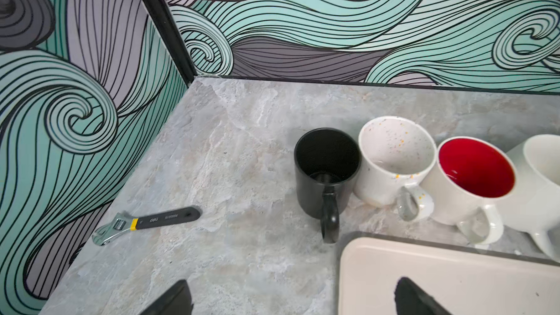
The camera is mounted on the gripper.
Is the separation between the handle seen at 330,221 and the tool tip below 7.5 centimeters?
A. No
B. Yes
A. No
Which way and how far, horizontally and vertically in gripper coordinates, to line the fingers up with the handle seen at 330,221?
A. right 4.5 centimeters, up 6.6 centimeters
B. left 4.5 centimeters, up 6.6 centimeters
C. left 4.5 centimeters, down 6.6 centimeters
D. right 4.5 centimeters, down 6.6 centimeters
D. right 4.5 centimeters, down 6.6 centimeters
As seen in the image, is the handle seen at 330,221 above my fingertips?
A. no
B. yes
B. yes
